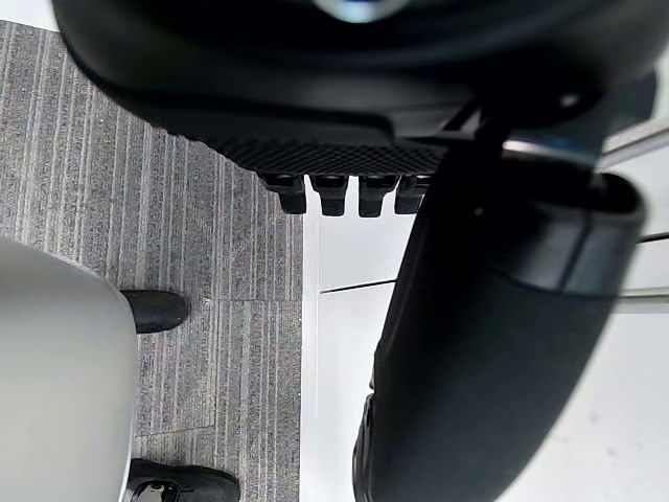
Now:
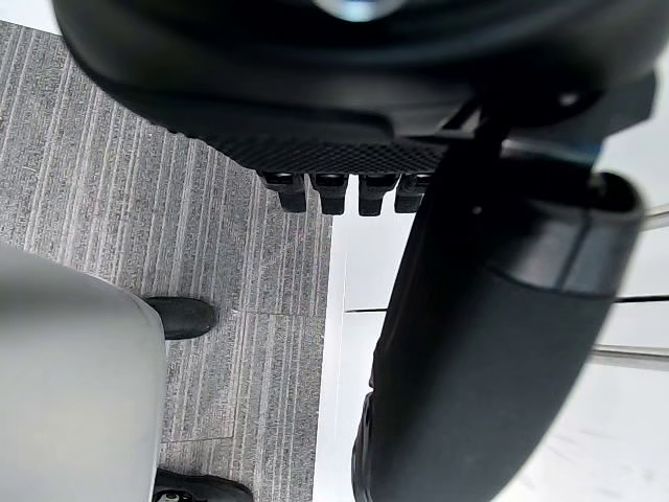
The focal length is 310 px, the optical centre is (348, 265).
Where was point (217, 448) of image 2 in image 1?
[200, 437]
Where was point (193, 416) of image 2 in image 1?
[172, 408]
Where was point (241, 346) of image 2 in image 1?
[217, 335]
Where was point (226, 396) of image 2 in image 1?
[205, 386]
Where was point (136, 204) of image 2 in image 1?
[92, 194]
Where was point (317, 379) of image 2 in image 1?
[297, 362]
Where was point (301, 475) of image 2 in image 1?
[287, 456]
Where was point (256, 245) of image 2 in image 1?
[225, 231]
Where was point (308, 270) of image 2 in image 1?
[281, 254]
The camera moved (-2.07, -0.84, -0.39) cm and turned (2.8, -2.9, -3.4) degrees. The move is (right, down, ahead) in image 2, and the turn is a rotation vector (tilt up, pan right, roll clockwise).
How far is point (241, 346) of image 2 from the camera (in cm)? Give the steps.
Match in image 1: (217, 335)
Lens distortion: small
Without the rotation = (217, 335) rotated by (-2.8, 2.9, 3.4) degrees = (229, 342)
Parallax in x = 229 - 241 = -12 px
Pixels from centre = 229 - 348 = -119 px
Depth = (focal length * move right - pixels from centre * move ahead) / parallax = (310 * (-2.07) - (-119) * (-0.39)) / (-12) = (-641.7 - 46.41) / (-12) = -688.11 / (-12) = 57.3 cm
